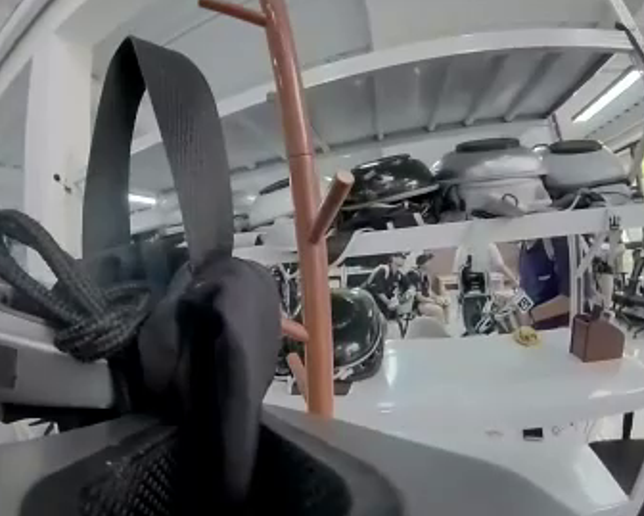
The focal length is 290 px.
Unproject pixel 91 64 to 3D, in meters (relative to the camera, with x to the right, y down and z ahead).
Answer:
(-1.171, -1.120, 1.071)

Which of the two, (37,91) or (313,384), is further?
(37,91)

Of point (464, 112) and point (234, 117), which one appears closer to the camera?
point (234, 117)

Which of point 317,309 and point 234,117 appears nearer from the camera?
point 317,309

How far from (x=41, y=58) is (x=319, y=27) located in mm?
1812

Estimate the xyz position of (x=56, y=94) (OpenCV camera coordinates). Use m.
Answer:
(-1.204, -0.835, 0.891)

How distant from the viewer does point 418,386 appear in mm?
883

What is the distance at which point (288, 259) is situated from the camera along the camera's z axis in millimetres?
711

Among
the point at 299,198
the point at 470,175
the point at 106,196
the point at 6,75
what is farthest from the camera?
the point at 6,75

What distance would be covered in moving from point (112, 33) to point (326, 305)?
6.613ft

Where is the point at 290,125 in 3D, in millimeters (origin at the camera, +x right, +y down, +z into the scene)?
(-30, -155, 327)

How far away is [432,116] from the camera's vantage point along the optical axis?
1.150 metres

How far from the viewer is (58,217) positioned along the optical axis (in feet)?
2.950

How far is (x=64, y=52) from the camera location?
912mm

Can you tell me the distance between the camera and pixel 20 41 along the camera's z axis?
0.907 metres

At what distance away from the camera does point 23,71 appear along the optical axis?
0.927 metres

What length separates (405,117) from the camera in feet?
3.743

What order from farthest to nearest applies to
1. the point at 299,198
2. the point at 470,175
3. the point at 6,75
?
the point at 6,75
the point at 470,175
the point at 299,198

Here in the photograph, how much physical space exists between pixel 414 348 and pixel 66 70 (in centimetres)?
212.9

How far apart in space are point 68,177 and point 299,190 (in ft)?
4.244

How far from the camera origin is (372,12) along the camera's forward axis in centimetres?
159.3

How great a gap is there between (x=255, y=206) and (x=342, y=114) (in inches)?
17.82

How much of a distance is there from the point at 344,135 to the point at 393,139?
24.4 centimetres
